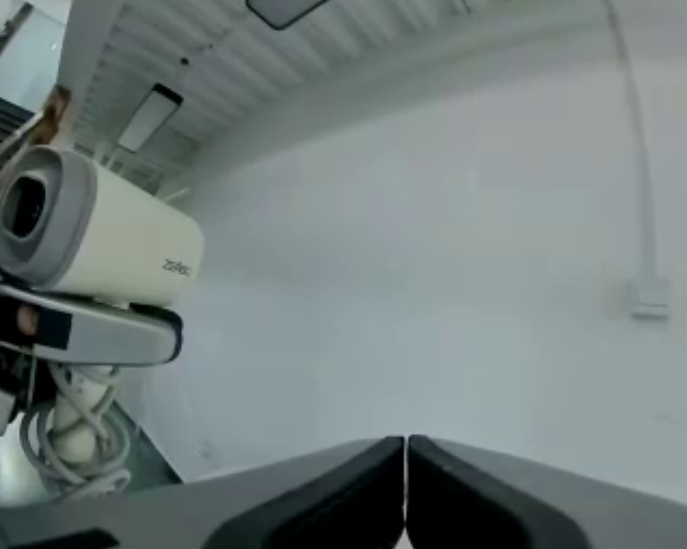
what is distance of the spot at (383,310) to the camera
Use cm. 95.6
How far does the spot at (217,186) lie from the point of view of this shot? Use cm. 222.4
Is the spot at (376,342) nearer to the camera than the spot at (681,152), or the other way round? spot at (681,152)
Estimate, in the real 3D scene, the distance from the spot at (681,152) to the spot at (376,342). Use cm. 94.5
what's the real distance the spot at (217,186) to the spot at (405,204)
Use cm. 166.0
